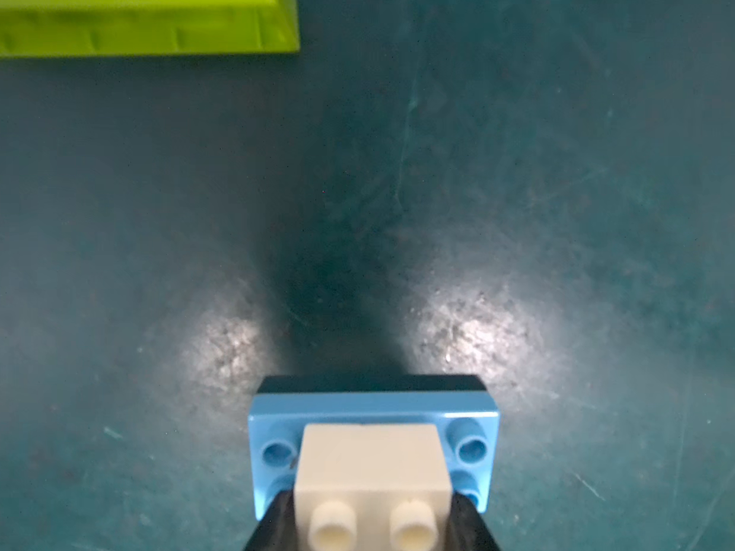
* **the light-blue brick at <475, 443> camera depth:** 0.096 meters
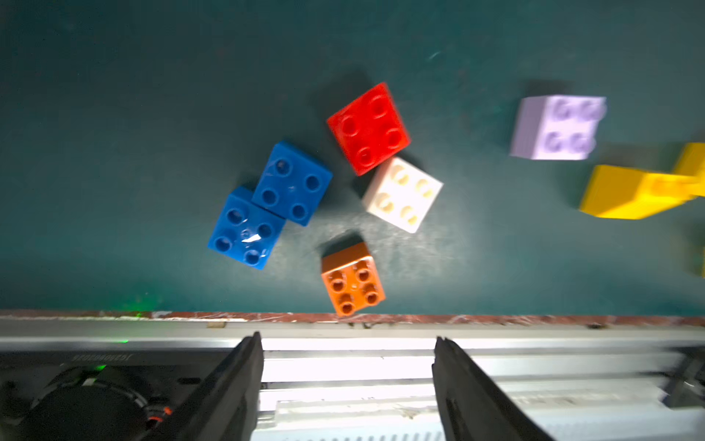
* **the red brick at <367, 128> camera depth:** 0.122 meters
